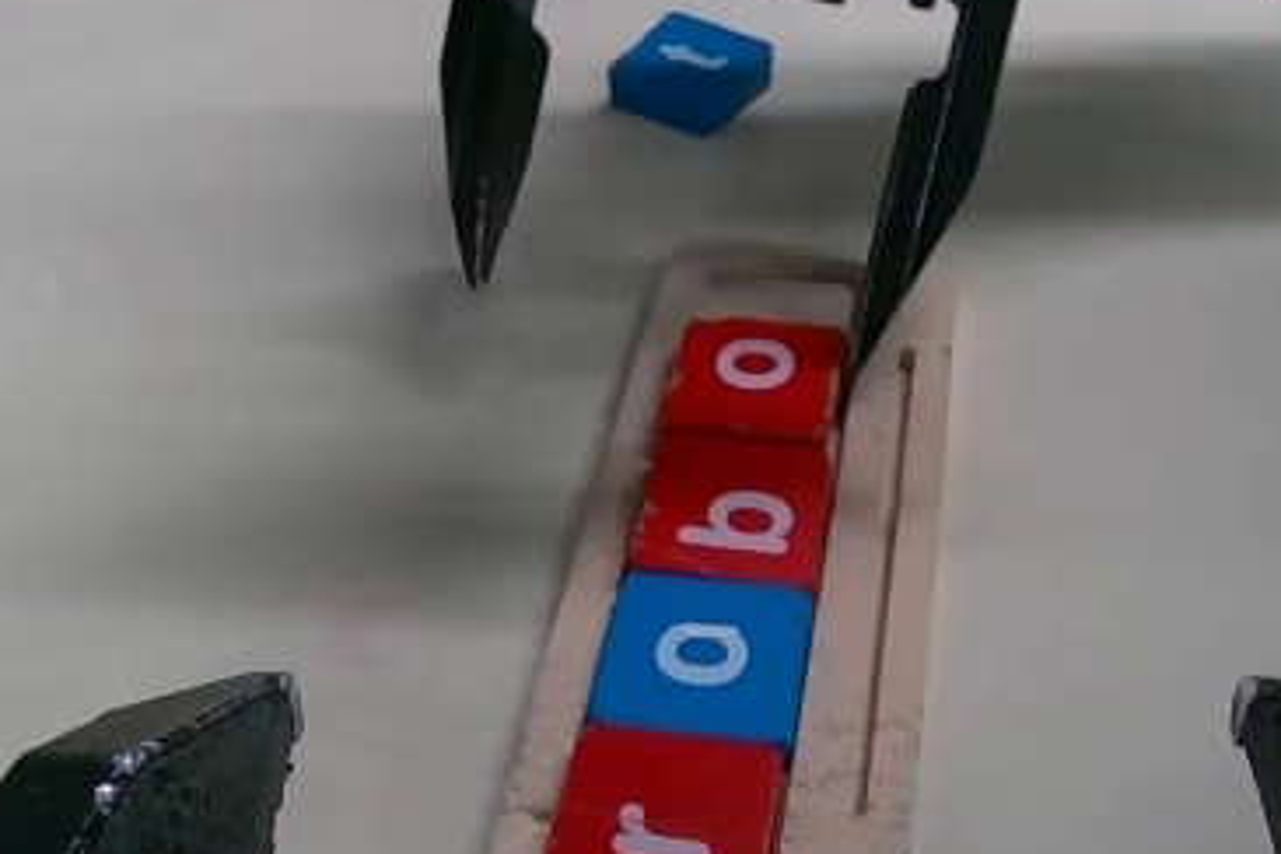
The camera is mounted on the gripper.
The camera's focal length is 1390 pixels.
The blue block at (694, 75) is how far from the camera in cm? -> 32.4
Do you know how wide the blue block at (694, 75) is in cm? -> 3.3
